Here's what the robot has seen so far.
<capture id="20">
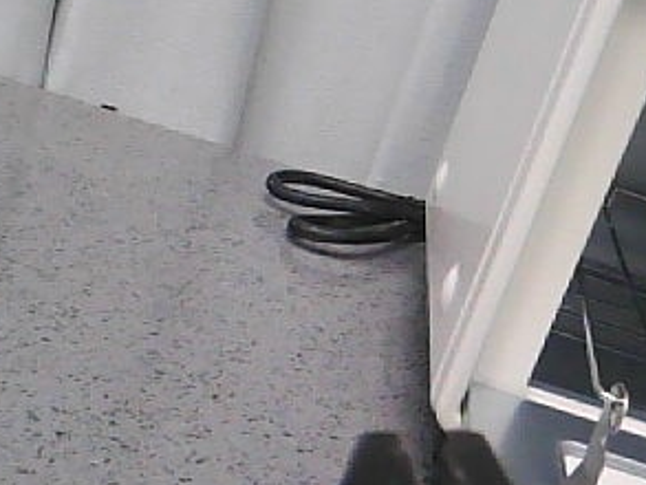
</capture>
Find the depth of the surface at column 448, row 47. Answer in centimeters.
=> Maybe 57.8 centimetres.
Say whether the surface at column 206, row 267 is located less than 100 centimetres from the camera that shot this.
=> Yes.
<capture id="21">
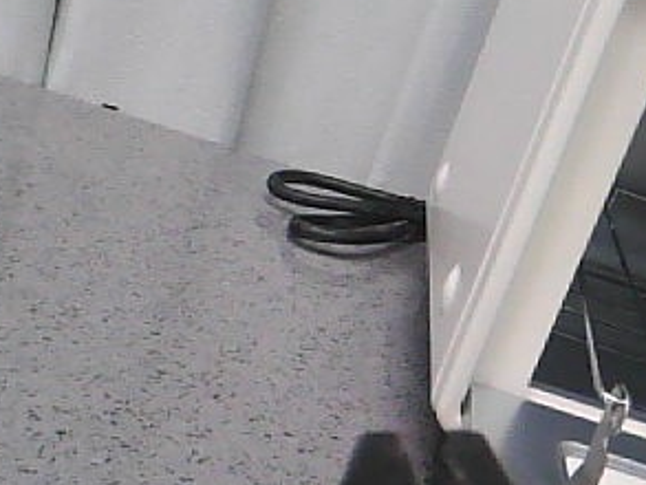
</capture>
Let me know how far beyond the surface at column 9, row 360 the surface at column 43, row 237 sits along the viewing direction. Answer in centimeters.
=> About 9.1 centimetres further away.
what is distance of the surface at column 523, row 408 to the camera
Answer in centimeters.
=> I'd estimate 35.1 centimetres.
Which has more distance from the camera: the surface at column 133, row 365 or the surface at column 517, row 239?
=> I'd go with the surface at column 133, row 365.
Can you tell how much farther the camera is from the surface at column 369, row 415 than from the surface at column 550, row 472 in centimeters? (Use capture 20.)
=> 8.5 centimetres.
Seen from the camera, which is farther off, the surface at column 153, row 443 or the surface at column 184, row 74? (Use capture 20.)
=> The surface at column 184, row 74 sits farther back.
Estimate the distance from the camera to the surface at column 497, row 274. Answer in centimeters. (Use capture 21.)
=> Roughly 33.6 centimetres.
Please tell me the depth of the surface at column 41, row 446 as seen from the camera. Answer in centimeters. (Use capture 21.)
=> It's roughly 33.8 centimetres from the lens.
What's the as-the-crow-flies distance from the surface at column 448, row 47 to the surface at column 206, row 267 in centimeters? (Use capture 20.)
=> They're about 19.0 centimetres apart.
